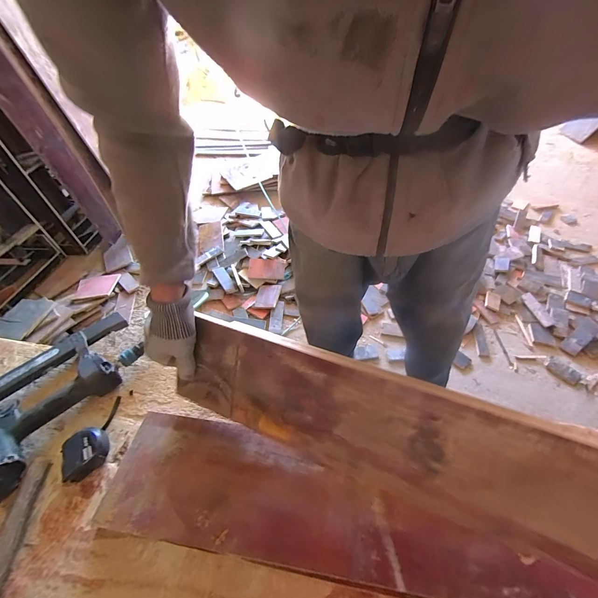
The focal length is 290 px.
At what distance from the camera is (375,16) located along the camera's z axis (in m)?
0.14

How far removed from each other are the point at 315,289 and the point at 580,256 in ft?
5.76

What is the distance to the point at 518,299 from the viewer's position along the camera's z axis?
4.558ft

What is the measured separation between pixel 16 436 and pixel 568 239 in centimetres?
239.6

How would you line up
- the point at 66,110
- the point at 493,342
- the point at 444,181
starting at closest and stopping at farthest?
the point at 444,181, the point at 493,342, the point at 66,110

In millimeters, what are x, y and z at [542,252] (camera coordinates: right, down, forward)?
(1320, -254, 1573)

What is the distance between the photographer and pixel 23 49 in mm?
1331

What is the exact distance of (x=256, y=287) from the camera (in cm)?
160.2

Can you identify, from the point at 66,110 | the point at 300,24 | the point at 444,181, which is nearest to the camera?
the point at 300,24

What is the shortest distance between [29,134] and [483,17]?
7.210 feet

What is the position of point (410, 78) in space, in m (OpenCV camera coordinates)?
(0.063, -0.124, 0.163)

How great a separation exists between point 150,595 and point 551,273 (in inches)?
75.88

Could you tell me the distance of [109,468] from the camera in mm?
453

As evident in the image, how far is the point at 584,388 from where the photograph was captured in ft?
3.62

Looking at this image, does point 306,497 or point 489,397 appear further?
point 489,397

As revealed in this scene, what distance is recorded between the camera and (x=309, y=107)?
207 millimetres

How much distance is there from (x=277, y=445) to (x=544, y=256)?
71.40 inches

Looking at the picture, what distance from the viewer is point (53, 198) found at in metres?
1.79

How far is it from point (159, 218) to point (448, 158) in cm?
35.8

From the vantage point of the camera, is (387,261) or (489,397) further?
(489,397)

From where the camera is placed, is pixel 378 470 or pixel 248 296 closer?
pixel 378 470

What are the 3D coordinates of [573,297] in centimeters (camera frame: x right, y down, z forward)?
(130.1, -0.8, 137.1)

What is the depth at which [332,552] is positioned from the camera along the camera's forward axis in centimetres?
34.5
